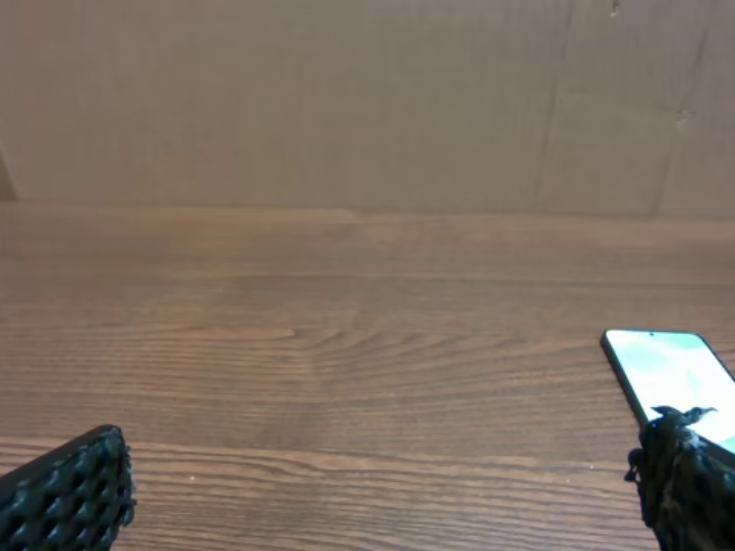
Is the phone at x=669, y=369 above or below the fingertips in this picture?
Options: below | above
above

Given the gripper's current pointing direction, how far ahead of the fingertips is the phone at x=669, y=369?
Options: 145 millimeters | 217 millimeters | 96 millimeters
217 millimeters

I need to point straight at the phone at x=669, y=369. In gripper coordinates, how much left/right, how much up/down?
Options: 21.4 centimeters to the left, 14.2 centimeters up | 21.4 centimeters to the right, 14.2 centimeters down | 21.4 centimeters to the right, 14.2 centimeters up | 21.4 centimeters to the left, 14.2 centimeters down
21.4 centimeters to the right, 14.2 centimeters down

